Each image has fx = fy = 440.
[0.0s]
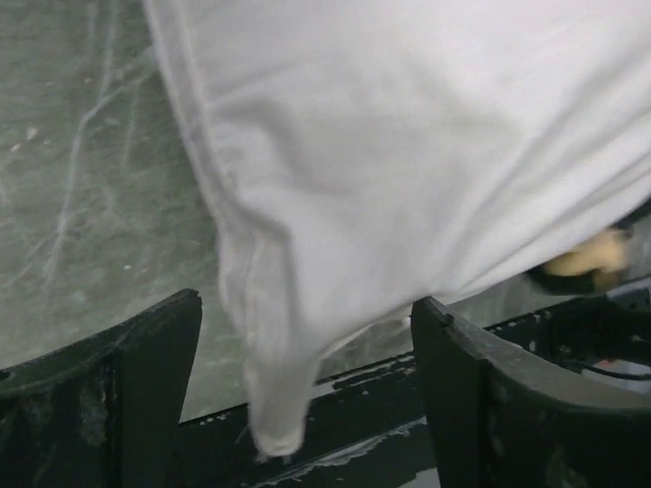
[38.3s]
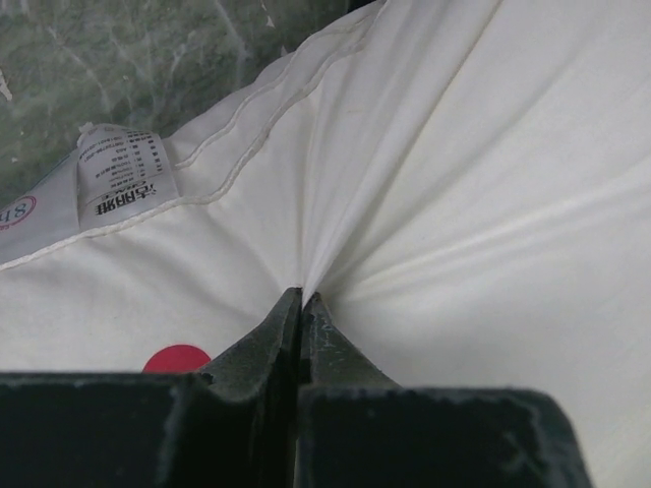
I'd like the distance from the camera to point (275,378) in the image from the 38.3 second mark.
Roughly 0.078 m.
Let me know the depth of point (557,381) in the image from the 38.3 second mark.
Somewhere near 0.169 m.
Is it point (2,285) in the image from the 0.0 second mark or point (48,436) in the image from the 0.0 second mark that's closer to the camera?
Should be point (48,436) in the image from the 0.0 second mark.
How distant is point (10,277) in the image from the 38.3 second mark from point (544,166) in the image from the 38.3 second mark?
Just about 0.249 m.
